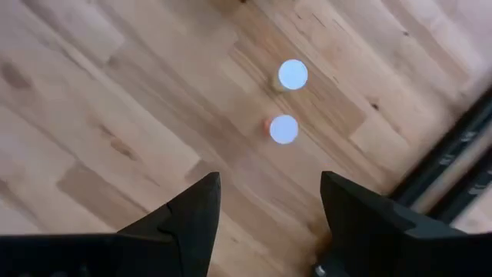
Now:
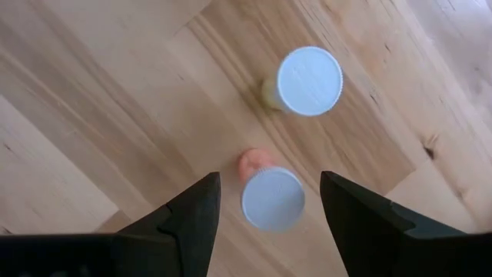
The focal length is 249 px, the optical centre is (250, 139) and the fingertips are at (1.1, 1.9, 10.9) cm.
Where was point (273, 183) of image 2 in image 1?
[283, 119]
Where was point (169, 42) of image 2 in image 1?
[219, 63]
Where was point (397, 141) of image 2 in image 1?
[353, 101]
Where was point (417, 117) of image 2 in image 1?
[363, 86]
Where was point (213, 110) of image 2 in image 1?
[246, 96]
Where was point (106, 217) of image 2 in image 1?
[193, 164]
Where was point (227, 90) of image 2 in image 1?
[253, 85]
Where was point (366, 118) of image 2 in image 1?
[332, 91]
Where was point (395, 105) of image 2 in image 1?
[349, 80]
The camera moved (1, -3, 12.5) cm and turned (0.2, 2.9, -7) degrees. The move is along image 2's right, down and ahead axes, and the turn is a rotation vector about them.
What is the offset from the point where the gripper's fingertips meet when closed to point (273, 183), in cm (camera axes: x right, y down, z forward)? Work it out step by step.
In image 1: (283, 119)
Lens distortion: small
With the camera's turn undone = (283, 119) rotated by (-0.2, -2.9, 7) degrees = (272, 123)
Shift in y = 123 − 183 = -60 px
Pixels from centre = 123 − 139 = -16 px
Depth = (focal length × move down − pixels from centre × move ahead) / shift = (249 × (-3) − (-16) × 12.5) / (-60) = (-747 − (-200)) / (-60) = -547 / (-60) = 9.1 cm
Right of the camera = (x − centre x) × depth / focal length = (273 − 250) × 9.1 / 249 = 0.8 cm
Down from the camera = (y − centre y) × depth / focal length = (183 − 139) × 9.1 / 249 = 1.6 cm
From the fingertips = (right, down, depth) − fingertips = (0.8, 1.6, 9.1) − (1.1, 1.9, 10.9) = (-0.3, -0.3, -1.8) cm
Would the fingertips close on that exact spot? yes
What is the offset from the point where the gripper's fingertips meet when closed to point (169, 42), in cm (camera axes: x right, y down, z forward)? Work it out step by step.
In image 1: (219, 63)
Lens distortion: small
With the camera's turn undone = (219, 63) rotated by (-0.2, -2.9, 7) degrees = (216, 59)
Shift in x = 216 − 169 = 47 px
Pixels from centre = 216 − 250 = -34 px
Depth = (focal length × move right − pixels from centre × move ahead) / shift = (249 × 1 − (-34) × 12.5) / 47 = (249 − (-425)) / 47 = 674 / 47 = 14.3 cm
Right of the camera = (x − centre x) × depth / focal length = (169 − 250) × 14.3 / 249 = -4.7 cm
Down from the camera = (y − centre y) × depth / focal length = (42 − 139) × 14.3 / 249 = -5.6 cm
From the fingertips = (right, down, depth) − fingertips = (-4.7, -5.6, 14.3) − (1.1, 1.9, 10.9) = (-5.8, -7.5, 3.4) cm
Would the fingertips close on that exact spot? no
